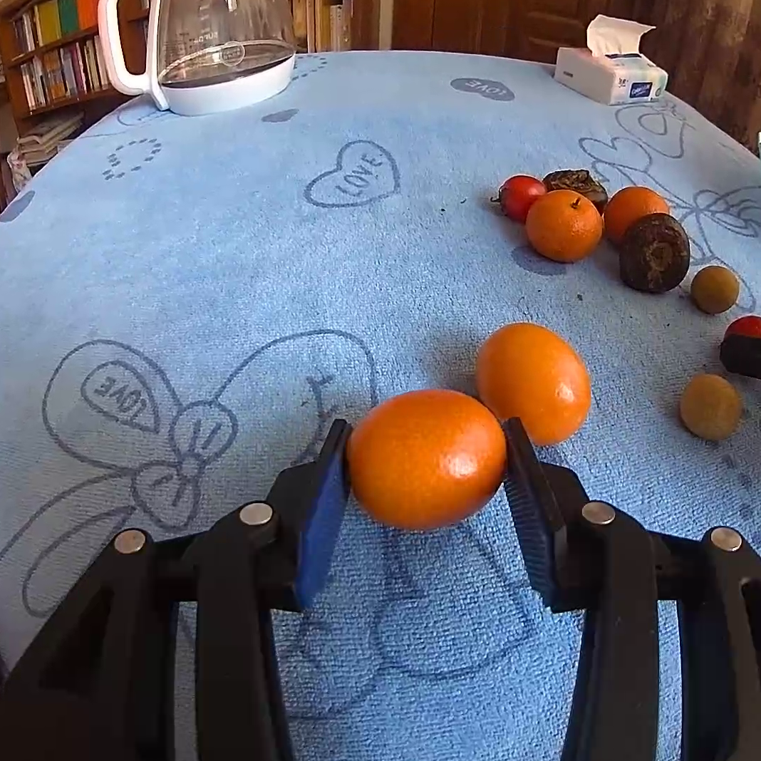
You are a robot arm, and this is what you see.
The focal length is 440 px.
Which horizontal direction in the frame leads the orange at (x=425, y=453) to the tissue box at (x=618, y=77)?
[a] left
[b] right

[b]

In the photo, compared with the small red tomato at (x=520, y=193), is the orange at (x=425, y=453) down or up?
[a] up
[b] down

[b]

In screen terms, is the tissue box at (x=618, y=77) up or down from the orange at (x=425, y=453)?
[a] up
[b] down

[a]

